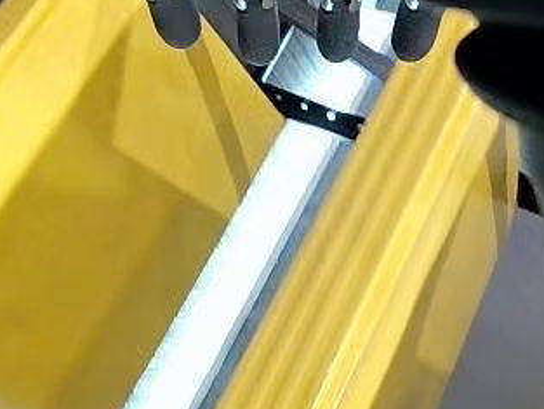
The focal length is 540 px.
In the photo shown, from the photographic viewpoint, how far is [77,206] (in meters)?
0.509

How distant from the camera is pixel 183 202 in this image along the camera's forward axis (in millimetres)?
642

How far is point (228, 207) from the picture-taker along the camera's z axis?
0.733 meters

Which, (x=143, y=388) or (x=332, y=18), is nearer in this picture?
(x=332, y=18)

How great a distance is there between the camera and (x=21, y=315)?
1.637ft

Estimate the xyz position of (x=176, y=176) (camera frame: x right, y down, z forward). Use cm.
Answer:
(-10.7, -3.2, 61.2)

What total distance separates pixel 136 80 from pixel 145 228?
165mm

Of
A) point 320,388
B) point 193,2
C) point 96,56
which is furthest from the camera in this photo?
point 96,56

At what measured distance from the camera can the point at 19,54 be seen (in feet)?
1.361

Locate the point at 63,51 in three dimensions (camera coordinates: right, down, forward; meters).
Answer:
(-0.171, -0.126, 0.443)

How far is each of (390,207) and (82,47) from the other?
0.325 meters

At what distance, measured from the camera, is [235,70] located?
0.642 metres

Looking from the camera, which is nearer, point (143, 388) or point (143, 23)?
point (143, 23)

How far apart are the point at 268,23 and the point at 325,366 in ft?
0.492

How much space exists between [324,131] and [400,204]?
22.44 inches

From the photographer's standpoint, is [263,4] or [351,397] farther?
[351,397]

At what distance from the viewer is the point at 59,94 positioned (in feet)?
1.496

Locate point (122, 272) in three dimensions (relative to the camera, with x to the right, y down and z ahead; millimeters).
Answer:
(-157, 70, 590)

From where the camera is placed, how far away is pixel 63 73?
45.1 centimetres

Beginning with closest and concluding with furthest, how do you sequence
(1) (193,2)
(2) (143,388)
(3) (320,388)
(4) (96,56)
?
(1) (193,2) < (3) (320,388) < (4) (96,56) < (2) (143,388)

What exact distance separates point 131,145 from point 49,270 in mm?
137

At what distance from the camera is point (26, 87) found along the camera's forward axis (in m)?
0.430

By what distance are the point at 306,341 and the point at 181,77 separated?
38.7 cm
